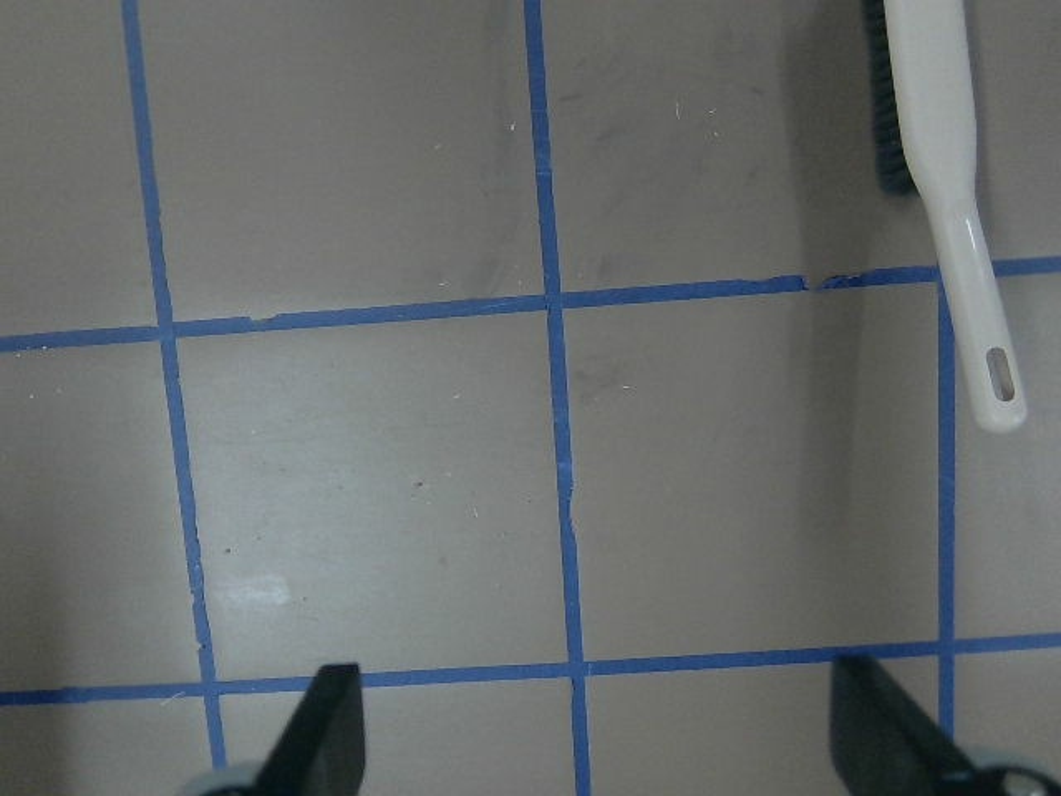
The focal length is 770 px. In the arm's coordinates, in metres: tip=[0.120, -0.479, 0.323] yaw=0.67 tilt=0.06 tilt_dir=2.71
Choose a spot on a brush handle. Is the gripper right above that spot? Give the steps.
Brush handle: at (982, 332)
Where the gripper would land: (570, 463)
Gap right in the picture ≈ 0.209 m
Gap up in the picture ≈ 0.075 m
Picture right, in the arm's axes = (cos(yaw), sin(yaw)) = (cos(0.67), sin(0.67)) = (0.784, 0.621)
Picture up, in the arm's axes = (-sin(yaw), cos(yaw)) = (-0.621, 0.784)
Move = gap right × picture right + gap up × picture up = 0.209 × (0.784, 0.621) + 0.075 × (-0.621, 0.784) = (0.117, 0.189) m
Target = tip + move = (0.120, -0.479) + (0.117, 0.189) = (0.237, -0.290) m
Length of the move = √(0.117² + 0.189²) = 0.222 m
Lined up (within 0.02 m)? 0.222 ≥ 0.02, so no
